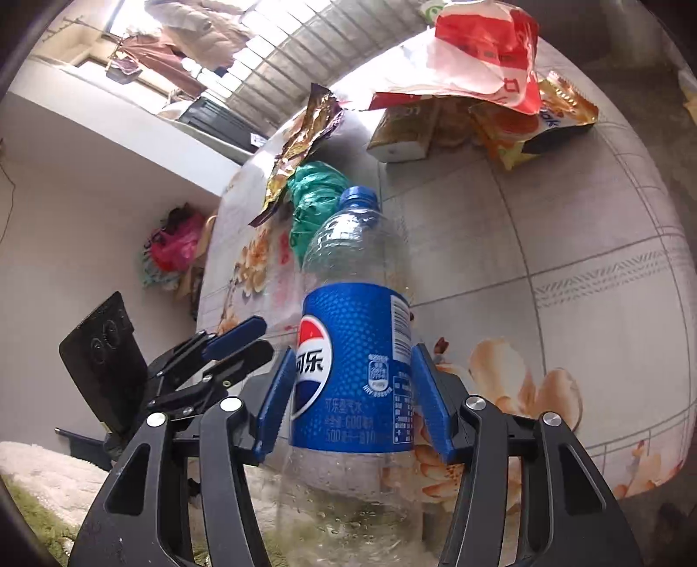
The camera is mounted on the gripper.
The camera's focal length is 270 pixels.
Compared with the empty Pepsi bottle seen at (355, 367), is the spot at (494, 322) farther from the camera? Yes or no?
yes
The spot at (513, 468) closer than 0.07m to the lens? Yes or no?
no
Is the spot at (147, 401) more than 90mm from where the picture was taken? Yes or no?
yes
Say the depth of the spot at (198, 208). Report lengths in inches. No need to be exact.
Depth: 49in.
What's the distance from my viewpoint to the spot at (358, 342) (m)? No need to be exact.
Around 0.11m.
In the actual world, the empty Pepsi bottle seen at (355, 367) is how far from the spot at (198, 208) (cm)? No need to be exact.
Best guess: 150cm.
